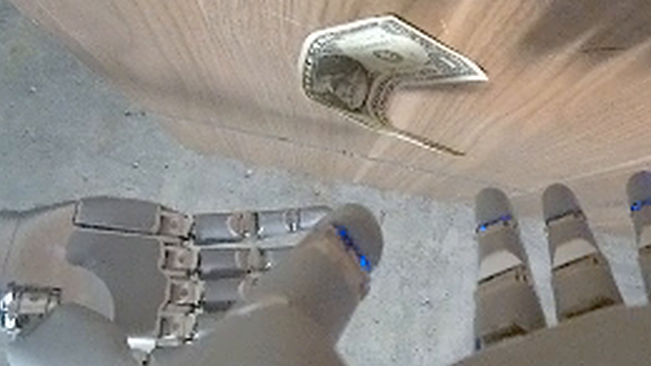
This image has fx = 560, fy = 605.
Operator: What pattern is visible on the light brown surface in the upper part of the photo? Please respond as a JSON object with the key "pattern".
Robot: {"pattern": "wood grain"}
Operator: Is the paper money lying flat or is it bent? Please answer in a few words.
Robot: Bent into a curve
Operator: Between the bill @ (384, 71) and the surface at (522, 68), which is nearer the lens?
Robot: surface at (522, 68)
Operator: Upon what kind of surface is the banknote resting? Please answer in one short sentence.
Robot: The banknote is resting on a wooden surface.
